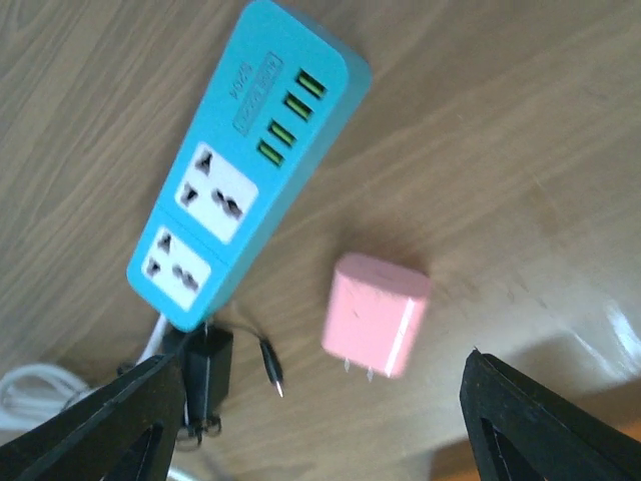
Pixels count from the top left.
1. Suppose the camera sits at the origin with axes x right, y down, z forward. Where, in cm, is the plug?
(2.3, 3.1, 16.7)
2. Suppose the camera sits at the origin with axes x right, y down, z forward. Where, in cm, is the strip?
(-3.2, -3.2, 16.2)
